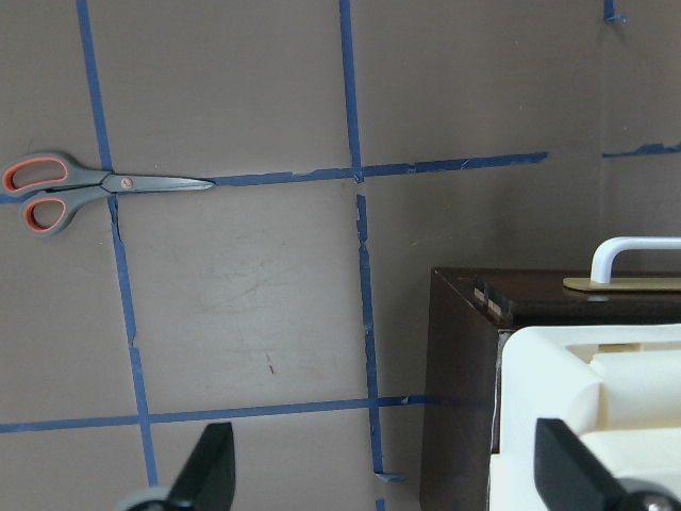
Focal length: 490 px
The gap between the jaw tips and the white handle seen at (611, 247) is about 245 millimeters.
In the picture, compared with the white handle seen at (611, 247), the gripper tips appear lower.
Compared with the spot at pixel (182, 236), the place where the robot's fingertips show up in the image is lower.
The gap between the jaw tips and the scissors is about 444 millimeters.
